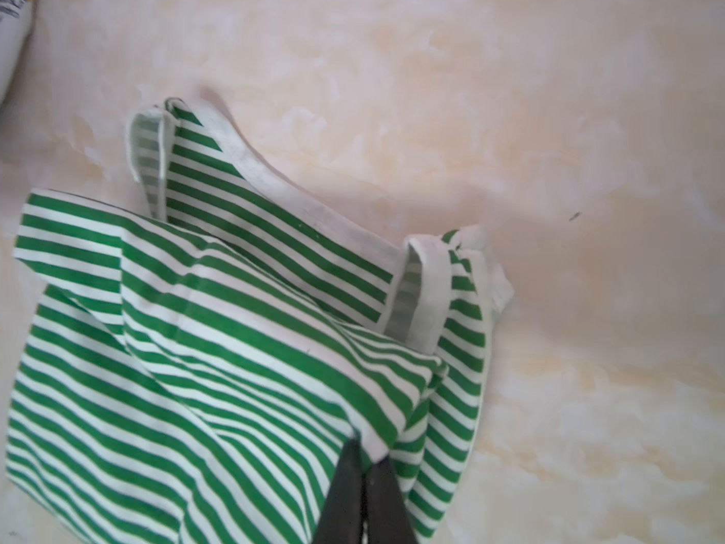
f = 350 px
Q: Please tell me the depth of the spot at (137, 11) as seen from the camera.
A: about 21.0 cm
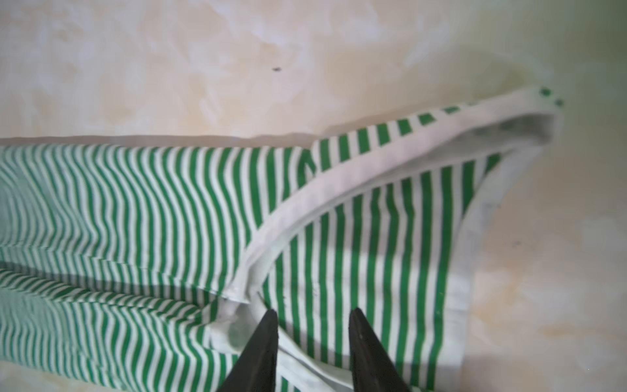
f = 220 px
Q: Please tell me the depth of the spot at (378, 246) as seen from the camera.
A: about 12.1 cm
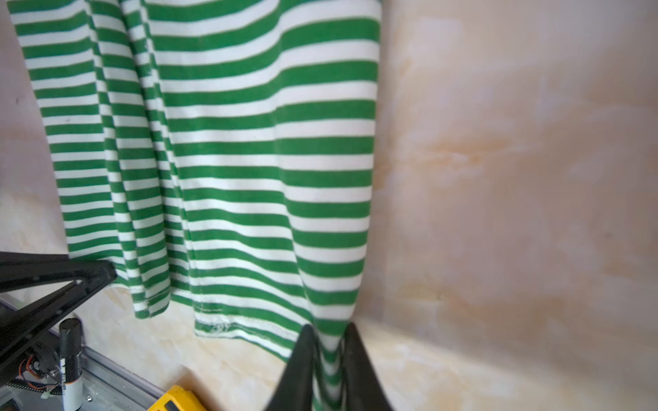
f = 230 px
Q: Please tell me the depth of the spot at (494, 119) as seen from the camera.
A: about 6.9 cm
